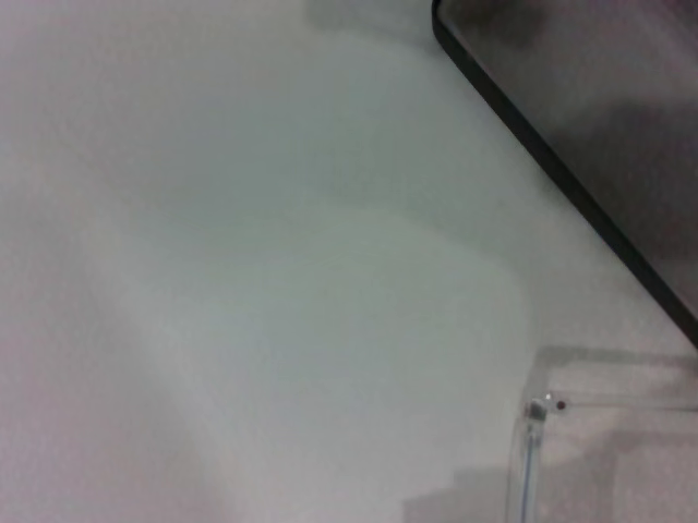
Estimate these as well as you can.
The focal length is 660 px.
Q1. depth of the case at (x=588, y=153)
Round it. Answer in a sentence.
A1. From the lens, the case at (x=588, y=153) is about 23 cm away.

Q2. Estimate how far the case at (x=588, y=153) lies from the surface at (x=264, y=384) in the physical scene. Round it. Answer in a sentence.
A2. The estimated distance from the case at (x=588, y=153) to the surface at (x=264, y=384) is 14 cm.

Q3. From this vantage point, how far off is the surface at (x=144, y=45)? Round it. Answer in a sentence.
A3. From where the picture was taken, the surface at (x=144, y=45) is about 25 cm away.

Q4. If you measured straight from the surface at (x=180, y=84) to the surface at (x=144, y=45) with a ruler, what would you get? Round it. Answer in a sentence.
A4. The 3D distance between the surface at (x=180, y=84) and the surface at (x=144, y=45) comes to 2 cm.

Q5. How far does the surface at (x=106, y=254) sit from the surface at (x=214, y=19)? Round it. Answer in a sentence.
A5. As the crow flies, the surface at (x=214, y=19) to the surface at (x=106, y=254) is 10 cm.

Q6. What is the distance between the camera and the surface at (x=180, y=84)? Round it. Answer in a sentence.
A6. The camera depth at the surface at (x=180, y=84) is 25 cm.

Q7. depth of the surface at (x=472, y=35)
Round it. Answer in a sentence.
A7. The photo places the surface at (x=472, y=35) at a depth of 23 cm.

